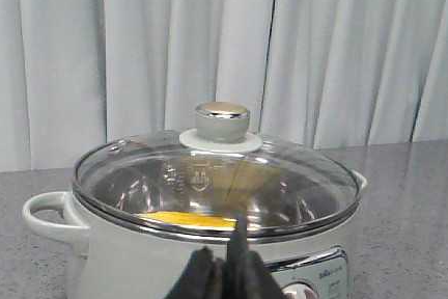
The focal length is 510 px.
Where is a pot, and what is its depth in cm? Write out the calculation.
Position in the image: (116, 228)
Edge pixels: (37, 234), (354, 216)
Span in pixels = sqrt((354 - 37)^2 + (234 - 216)^2) = 318 px
Real span ≈ 23.0 cm
Depth = focal length * real span / span in pixels = 510 * 23.0 / 318 = 36.9 cm
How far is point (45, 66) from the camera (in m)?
0.77
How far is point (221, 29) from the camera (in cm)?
87.2
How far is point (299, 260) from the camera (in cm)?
34.0
